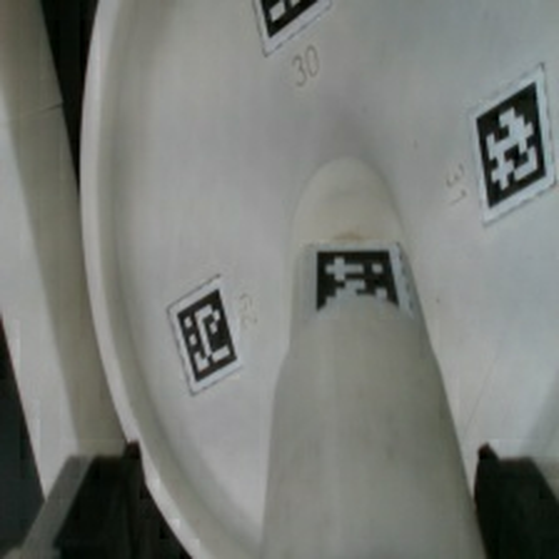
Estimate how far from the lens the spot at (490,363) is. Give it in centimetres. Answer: about 15.8 cm
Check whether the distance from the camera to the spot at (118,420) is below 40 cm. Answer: yes
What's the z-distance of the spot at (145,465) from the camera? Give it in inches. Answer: about 6.8 in
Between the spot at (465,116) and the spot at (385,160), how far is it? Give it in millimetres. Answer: about 29 mm
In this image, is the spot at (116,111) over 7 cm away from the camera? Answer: yes
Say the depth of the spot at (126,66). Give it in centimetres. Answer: about 15.1 cm
